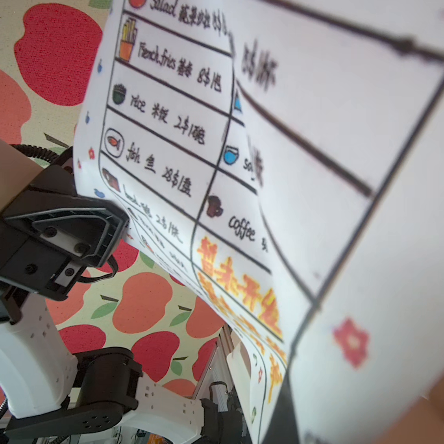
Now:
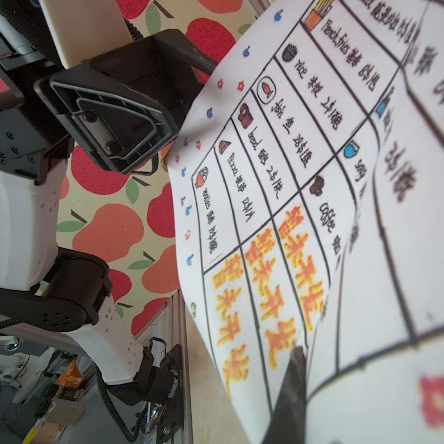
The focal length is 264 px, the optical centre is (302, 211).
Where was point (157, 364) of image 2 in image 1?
[223, 407]
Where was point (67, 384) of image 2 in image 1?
[157, 442]
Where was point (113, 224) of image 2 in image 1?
[142, 292]
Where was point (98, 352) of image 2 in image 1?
[156, 426]
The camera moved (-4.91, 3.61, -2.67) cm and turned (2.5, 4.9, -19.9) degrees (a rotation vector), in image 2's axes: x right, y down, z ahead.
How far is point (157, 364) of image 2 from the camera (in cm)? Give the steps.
Same point in image 1: (223, 407)
Lens distortion: small, but non-square pixels can throw off triangulation
Depth ≈ 72.5 cm
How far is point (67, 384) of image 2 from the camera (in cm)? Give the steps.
Same point in image 1: (157, 442)
Lens distortion: small, but non-square pixels can throw off triangulation
Depth ≈ 88.9 cm
